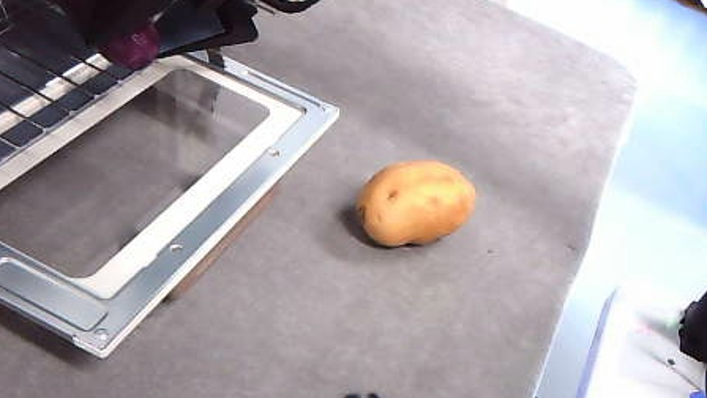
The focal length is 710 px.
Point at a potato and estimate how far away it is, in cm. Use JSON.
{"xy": [417, 201], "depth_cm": 52.1}
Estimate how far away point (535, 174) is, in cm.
66.5
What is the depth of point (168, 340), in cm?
45.0
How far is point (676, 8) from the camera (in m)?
2.995
